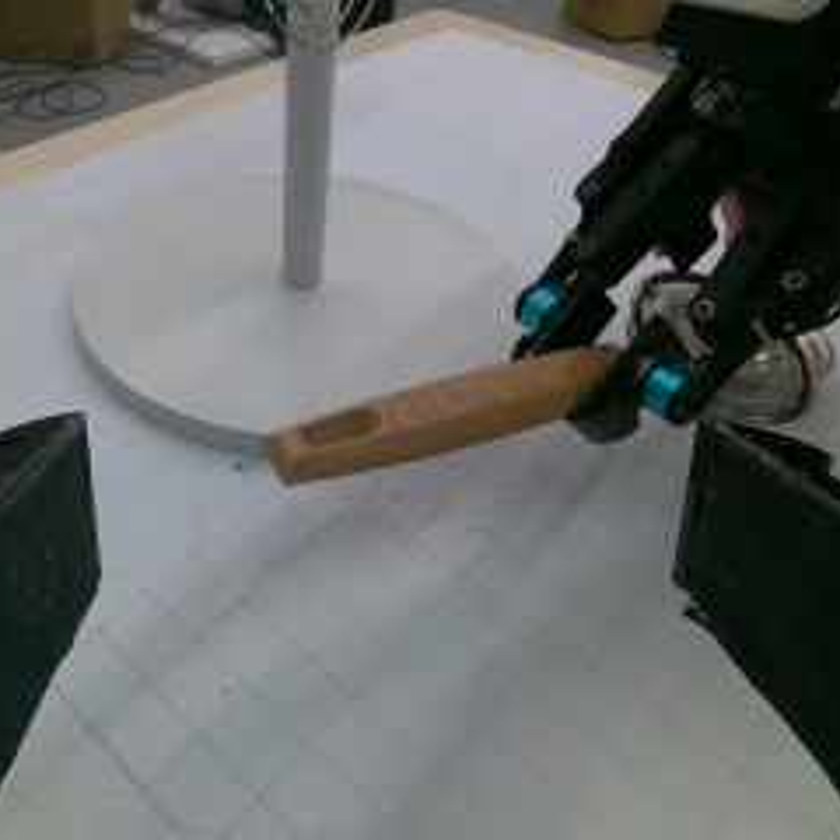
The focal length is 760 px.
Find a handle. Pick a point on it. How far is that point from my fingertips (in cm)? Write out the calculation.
Where the fingertips would meet: pixel (376, 470), depth ≈ 11.4 cm
Handle: pixel (477, 407), depth ≈ 21.3 cm
Ahead = object depth − fingertip depth = 21.3 − 11.4 = 9.9 cm
Right of the fingertips ≈ 3.7 cm
Down from the fingertips ≈ -1.1 cm
Straight-line distance = √(ahead² + right² + down²) = √(9.9² + 3.7² + (-1.1)²) = 10.6 cm
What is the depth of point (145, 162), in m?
0.453
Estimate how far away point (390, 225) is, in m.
0.394
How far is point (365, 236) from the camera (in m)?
0.385
